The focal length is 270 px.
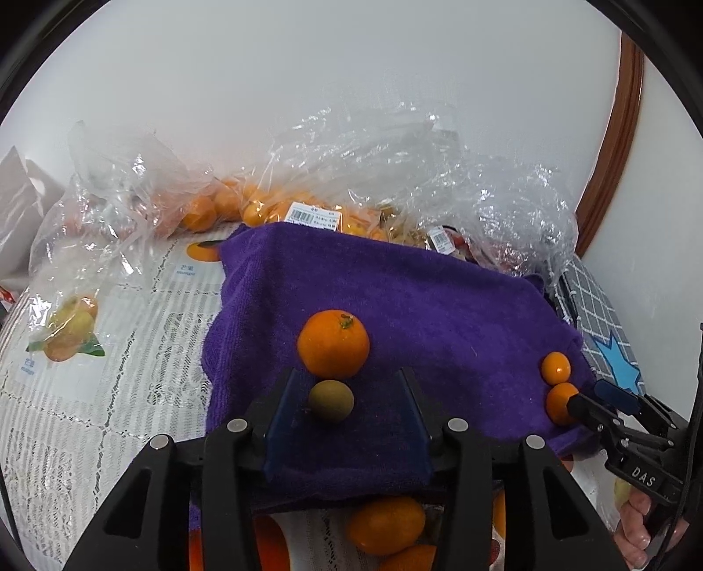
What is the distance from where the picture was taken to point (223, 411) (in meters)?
0.100

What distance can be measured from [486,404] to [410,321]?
9.5 centimetres

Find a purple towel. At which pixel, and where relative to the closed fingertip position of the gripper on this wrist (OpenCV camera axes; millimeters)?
(417, 303), offset (67, -35, 118)

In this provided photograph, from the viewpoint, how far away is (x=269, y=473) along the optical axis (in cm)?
6.5

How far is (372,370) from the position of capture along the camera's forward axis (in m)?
0.178

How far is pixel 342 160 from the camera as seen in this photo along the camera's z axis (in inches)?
11.87

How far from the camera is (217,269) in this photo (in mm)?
218

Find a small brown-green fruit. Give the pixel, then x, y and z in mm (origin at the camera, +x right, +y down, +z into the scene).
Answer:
(330, 400), at (-8, 49, 131)

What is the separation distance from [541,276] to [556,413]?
8.51 inches

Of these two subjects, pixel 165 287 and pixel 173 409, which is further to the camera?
pixel 165 287

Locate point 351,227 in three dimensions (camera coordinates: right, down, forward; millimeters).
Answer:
(4, -80, 276)

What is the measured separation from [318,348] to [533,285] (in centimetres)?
30.5

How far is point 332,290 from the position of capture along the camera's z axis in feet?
0.747

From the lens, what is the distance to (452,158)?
12.56 inches

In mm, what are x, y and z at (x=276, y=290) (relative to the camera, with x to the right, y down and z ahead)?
(-52, -9, 194)

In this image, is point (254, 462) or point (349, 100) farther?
point (349, 100)

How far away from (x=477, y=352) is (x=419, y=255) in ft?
0.362

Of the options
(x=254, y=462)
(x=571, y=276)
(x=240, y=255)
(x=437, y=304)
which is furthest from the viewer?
(x=571, y=276)

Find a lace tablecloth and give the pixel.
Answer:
[87, 394]

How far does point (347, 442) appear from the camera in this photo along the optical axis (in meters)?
0.135

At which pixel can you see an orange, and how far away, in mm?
[333, 344], 146 mm
